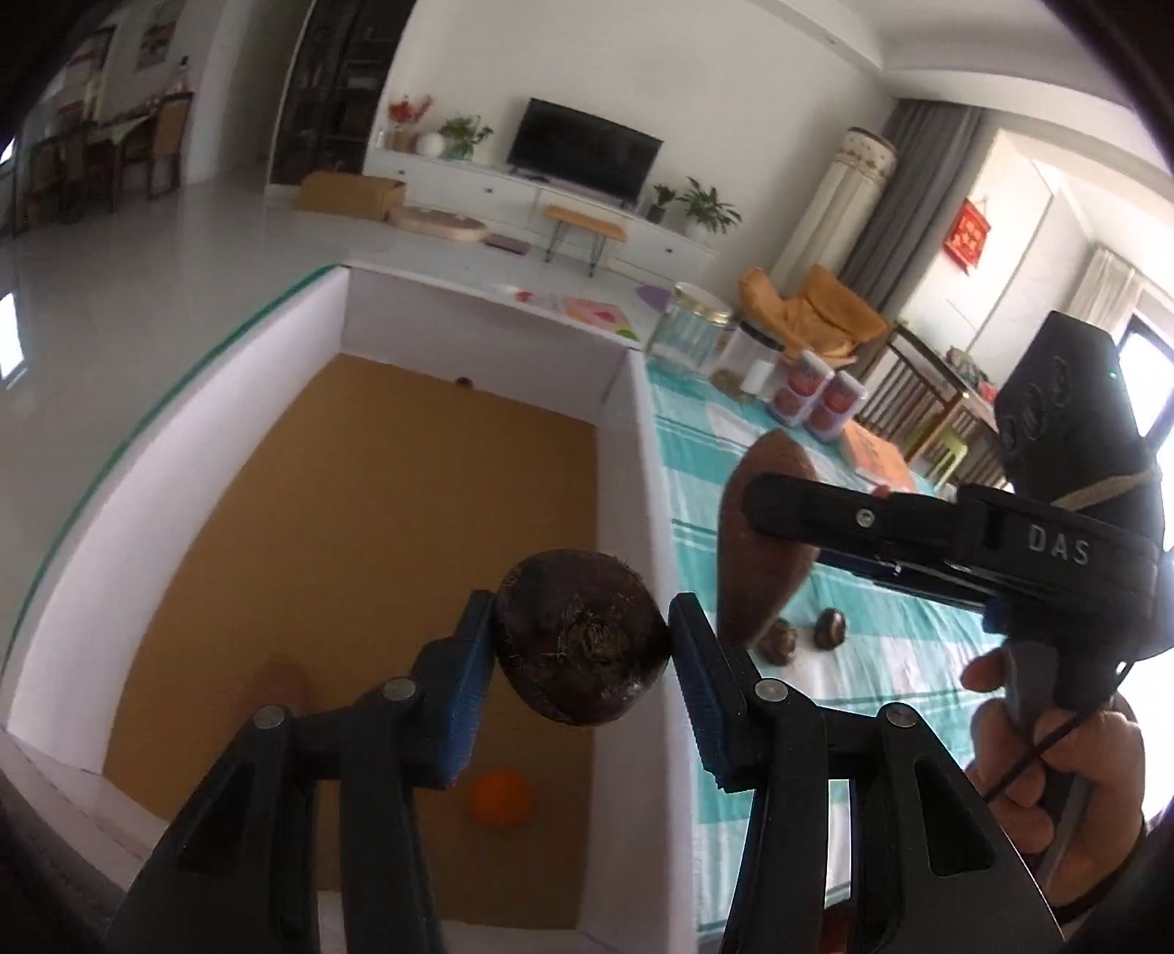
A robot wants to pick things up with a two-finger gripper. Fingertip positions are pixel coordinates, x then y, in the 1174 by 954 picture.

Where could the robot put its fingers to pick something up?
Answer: [[809, 609], [839, 658]]

